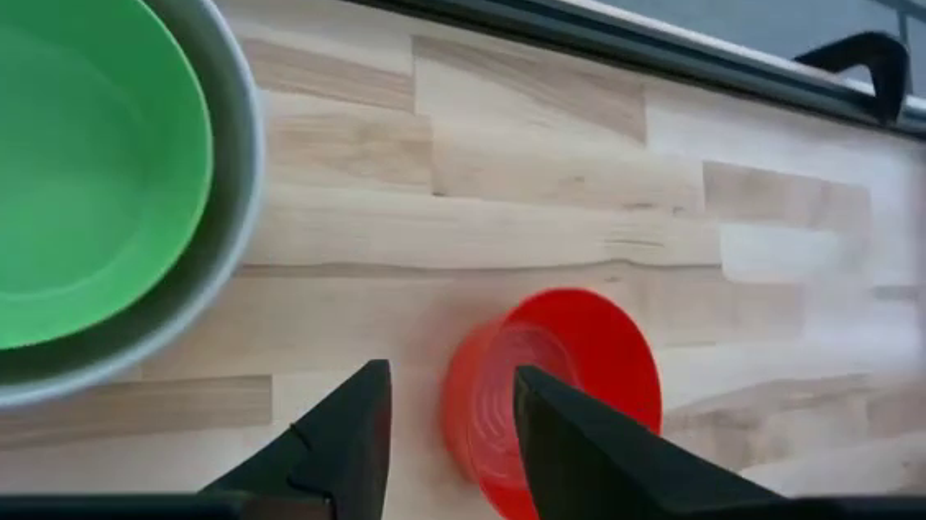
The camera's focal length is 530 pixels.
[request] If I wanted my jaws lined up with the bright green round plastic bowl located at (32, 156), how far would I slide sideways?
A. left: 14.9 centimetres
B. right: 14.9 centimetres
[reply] A
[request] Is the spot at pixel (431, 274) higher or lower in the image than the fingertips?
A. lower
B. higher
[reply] B
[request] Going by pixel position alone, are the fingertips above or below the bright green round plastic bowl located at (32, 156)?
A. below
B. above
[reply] A
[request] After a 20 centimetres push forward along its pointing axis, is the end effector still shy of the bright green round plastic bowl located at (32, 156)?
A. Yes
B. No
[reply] B
